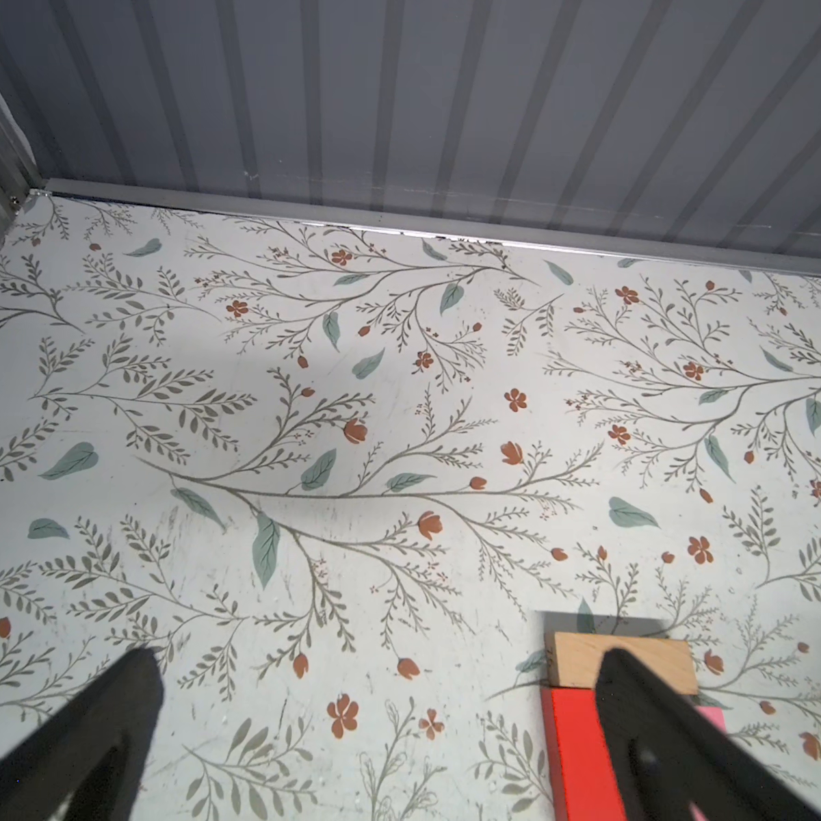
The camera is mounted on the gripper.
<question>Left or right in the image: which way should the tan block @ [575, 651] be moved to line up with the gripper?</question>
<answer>Left.</answer>
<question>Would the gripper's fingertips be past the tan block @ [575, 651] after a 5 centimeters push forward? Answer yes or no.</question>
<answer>No.</answer>
